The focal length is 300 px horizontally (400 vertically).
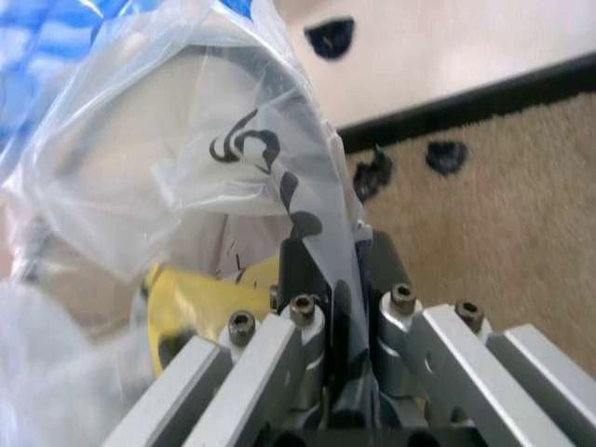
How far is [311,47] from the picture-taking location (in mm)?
419

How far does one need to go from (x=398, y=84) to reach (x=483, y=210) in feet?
0.578

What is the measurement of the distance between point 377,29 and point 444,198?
20.0 centimetres

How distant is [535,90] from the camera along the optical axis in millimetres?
401

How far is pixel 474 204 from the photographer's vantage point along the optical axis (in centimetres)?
41.2

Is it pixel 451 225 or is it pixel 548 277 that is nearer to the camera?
pixel 548 277

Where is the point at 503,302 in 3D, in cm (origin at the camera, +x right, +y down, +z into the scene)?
(24.6, 6.8, 35.5)

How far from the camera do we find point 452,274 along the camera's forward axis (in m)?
0.395

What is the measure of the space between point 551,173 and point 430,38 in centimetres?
19.9

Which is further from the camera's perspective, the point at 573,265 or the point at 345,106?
the point at 345,106

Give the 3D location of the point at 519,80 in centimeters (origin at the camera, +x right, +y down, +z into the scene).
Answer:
(29.5, -14.3, 39.5)

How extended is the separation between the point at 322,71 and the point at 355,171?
14.9cm

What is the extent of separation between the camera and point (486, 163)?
1.389 feet

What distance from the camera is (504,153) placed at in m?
0.416

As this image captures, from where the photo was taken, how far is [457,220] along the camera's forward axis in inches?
16.36

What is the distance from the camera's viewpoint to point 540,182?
380mm

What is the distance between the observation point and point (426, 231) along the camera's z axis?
0.433 meters

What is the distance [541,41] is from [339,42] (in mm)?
240

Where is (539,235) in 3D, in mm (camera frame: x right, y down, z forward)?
(294, 9, 360)

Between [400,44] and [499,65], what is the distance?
128mm

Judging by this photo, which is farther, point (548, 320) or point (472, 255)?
point (472, 255)
